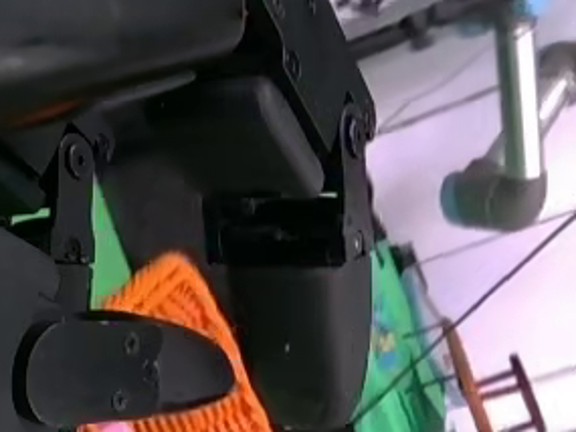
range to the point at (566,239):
196cm.
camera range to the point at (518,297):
201cm.
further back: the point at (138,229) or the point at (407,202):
The point at (407,202).
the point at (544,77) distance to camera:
163cm.
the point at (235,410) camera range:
41cm.
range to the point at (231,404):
41cm.
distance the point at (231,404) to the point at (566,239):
170cm.
